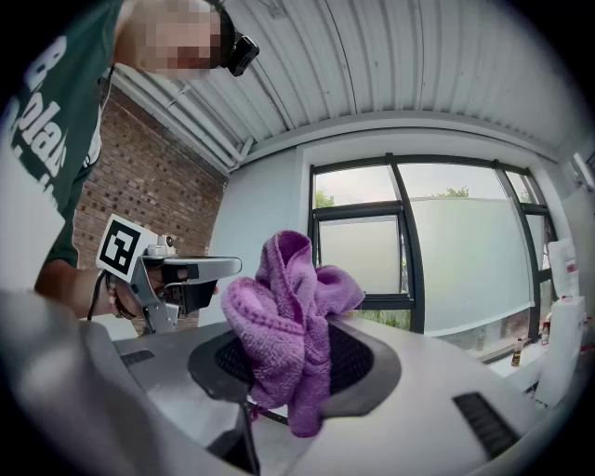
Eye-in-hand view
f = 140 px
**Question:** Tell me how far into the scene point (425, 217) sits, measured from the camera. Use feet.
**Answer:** 3.4

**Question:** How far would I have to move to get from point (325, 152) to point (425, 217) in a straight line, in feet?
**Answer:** 4.1

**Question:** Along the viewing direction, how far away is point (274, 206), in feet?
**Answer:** 4.2

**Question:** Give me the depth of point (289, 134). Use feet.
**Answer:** 4.6

